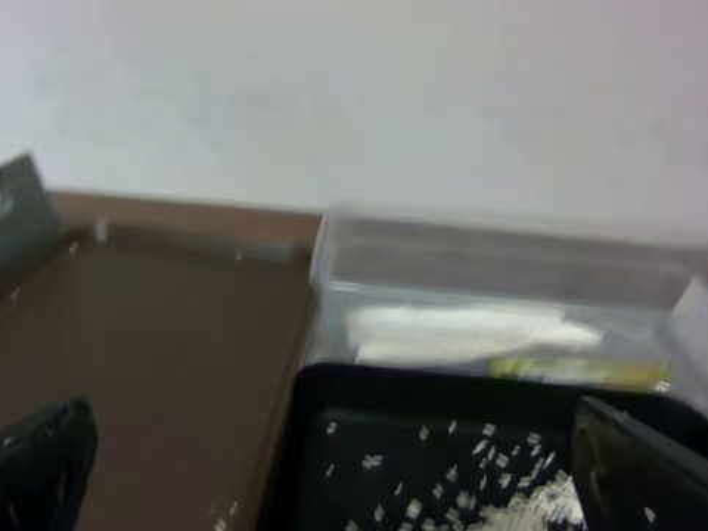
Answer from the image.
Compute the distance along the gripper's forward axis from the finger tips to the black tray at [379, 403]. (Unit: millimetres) 196 millimetres
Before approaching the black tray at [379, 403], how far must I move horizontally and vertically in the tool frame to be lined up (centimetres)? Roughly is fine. Right by 4 centimetres, down by 16 centimetres
